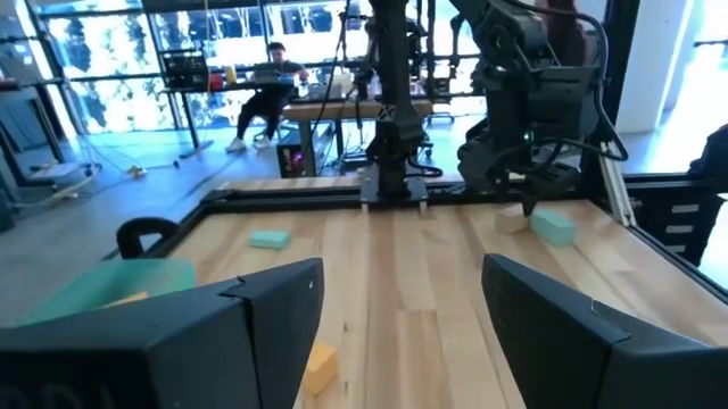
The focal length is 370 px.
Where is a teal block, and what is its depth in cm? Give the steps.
Pixel: (552, 226)
Edges: (546, 240), (560, 215)
Apparent size = √((560 - 546)² + (240 - 215)²) = 29 px
Real size ≈ 4.3 cm
Depth = focal length · real size / apparent size = 370 · 4.3 / 29 = 54.9 cm
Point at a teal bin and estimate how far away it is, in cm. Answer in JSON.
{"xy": [117, 278], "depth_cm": 44.4}
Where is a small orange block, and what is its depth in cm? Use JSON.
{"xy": [322, 367], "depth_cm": 32.9}
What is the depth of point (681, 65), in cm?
387.8
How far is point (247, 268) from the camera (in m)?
0.533
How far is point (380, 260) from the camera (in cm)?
53.3
